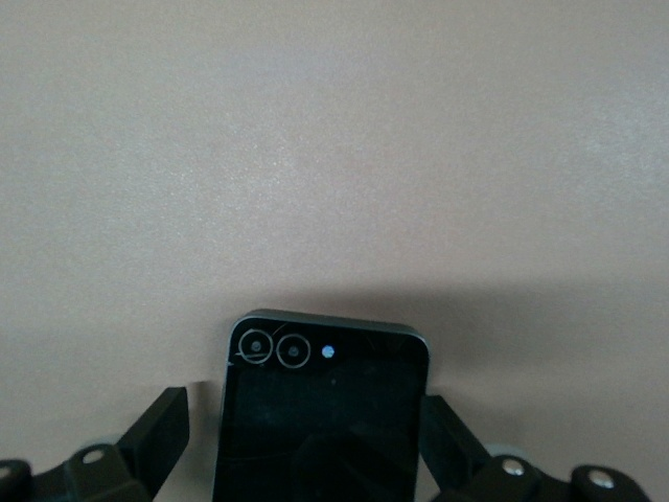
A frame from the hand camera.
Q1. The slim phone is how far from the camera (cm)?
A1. 14.2

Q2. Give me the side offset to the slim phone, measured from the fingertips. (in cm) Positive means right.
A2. +0.6

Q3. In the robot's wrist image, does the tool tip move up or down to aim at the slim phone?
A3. up

